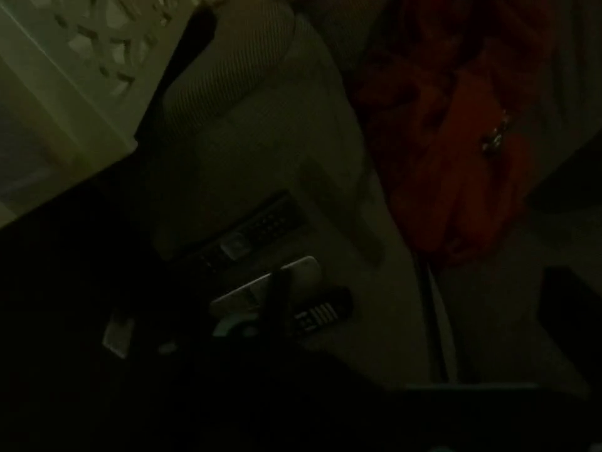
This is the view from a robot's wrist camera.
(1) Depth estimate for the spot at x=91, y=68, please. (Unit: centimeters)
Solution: roughly 48.9cm
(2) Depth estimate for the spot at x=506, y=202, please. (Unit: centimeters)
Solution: roughly 84.9cm
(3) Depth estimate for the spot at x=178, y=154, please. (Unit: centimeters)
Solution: roughly 58.1cm
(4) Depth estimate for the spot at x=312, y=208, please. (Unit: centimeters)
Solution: roughly 63.6cm
